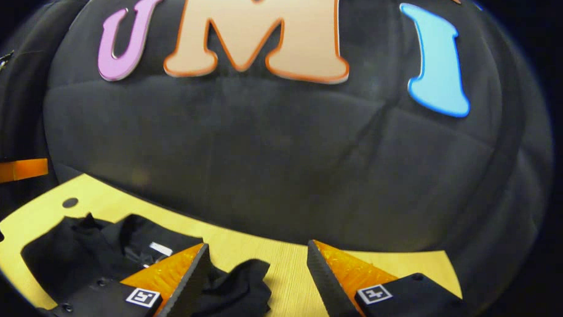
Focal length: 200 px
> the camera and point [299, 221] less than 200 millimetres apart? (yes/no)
No.
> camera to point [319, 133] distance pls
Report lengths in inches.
14.8 inches.
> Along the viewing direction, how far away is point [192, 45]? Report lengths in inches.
13.1 inches.
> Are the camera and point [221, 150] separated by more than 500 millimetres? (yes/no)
No.
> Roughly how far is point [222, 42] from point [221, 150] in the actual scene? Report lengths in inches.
10.1 inches.
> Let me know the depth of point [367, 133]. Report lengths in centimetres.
36.6 centimetres.
